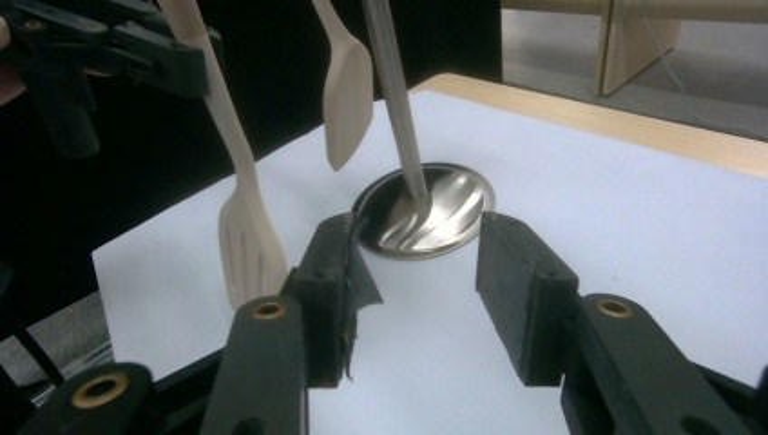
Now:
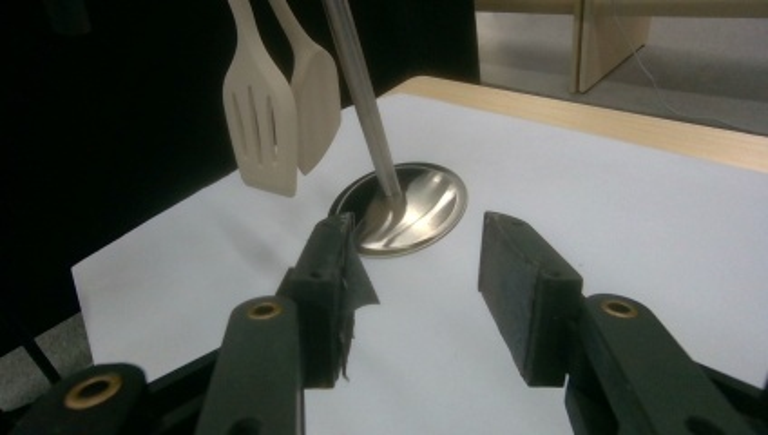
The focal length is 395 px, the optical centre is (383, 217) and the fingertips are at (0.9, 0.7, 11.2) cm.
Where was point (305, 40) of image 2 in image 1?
[342, 33]
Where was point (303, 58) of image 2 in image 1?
[340, 52]
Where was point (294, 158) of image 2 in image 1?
[326, 154]
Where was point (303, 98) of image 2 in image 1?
[338, 92]
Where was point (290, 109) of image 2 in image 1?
[327, 106]
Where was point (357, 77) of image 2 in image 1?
[392, 73]
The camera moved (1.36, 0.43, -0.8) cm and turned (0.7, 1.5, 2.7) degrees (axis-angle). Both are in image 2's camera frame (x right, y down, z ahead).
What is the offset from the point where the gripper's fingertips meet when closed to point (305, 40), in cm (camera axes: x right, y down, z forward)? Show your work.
Same point in image 1: (342, 33)
Lens distortion: small, but the parallax is too slight for a reliable depth
Depth by eye ≈ 31.9 cm
Right of the camera = (x - centre x) × depth / focal length = (305 - 383) × 31.9 / 395 = -6.3 cm
Down from the camera = (y - centre y) × depth / focal length = (40 - 217) × 31.9 / 395 = -14.3 cm
From the fingertips = (right, down, depth) - fingertips = (-6.3, -14.3, 31.9) - (0.9, 0.7, 11.2) = (-7.2, -15.0, 20.7) cm
Between the fingers? no
